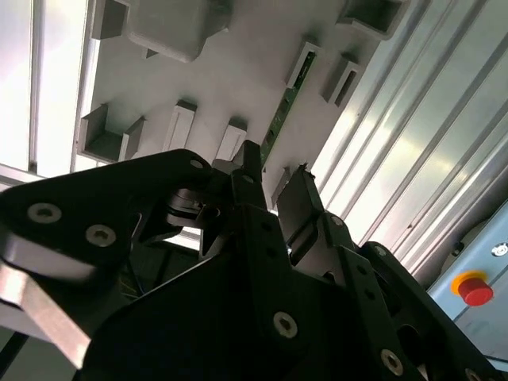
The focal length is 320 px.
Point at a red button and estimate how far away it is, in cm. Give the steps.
Pixel: (475, 291)
Edge pixels: (465, 301), (484, 282)
Span in pixels = √((484 - 465)² + (301 - 282)²) = 27 px
True span ≈ 2.7 cm
Depth = focal length × true span / span in pixels = 320 × 2.7 / 27 = 32.0 cm
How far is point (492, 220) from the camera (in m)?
0.305
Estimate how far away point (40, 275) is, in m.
0.064
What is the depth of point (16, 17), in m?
0.246
